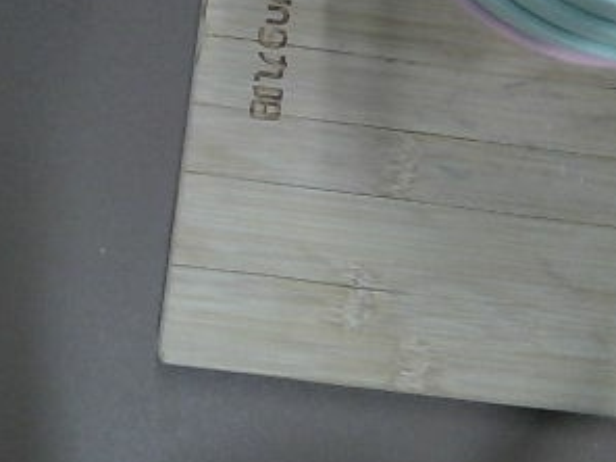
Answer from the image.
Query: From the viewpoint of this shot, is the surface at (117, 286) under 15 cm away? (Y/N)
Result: N
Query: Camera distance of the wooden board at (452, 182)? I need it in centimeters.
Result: 32.4 cm
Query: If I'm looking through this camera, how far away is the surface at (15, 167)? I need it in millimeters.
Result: 316 mm
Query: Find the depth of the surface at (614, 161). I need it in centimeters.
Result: 33.1 cm
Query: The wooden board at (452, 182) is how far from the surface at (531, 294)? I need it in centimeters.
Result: 4.6 cm
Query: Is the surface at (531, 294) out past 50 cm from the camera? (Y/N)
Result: N
